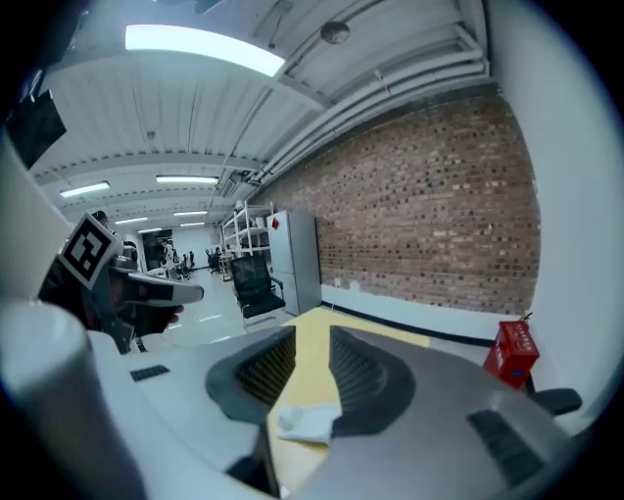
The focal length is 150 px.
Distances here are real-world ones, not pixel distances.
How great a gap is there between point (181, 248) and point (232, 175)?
12.190ft

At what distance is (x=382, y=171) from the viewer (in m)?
1.413

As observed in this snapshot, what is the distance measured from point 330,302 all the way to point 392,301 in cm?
97.7

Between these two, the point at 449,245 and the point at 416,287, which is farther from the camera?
the point at 416,287

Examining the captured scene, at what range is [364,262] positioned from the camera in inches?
68.48

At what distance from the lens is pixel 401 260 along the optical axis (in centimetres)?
141.4

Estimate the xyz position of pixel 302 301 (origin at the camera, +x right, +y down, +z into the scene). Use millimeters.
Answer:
(-139, 725, 2010)

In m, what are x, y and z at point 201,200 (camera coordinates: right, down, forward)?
(-3.440, -1.545, 3.862)

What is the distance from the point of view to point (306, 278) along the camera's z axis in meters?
2.077

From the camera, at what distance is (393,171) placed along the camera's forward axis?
133.2cm

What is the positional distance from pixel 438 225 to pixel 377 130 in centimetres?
123.2

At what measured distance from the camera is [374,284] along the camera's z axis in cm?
167.3

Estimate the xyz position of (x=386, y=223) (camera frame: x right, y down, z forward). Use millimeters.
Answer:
(805, -294, 1485)

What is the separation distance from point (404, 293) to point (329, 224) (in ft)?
4.273

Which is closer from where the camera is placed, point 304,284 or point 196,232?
point 304,284

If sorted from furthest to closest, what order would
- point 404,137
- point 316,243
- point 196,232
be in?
1. point 196,232
2. point 316,243
3. point 404,137

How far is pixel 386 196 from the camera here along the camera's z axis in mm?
1439

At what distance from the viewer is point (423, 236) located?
1.224m

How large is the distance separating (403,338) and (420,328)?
4.284 feet

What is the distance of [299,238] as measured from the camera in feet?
6.519

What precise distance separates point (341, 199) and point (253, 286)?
158.4 cm

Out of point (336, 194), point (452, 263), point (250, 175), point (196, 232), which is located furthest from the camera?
point (196, 232)

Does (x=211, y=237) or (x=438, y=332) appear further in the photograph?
(x=211, y=237)
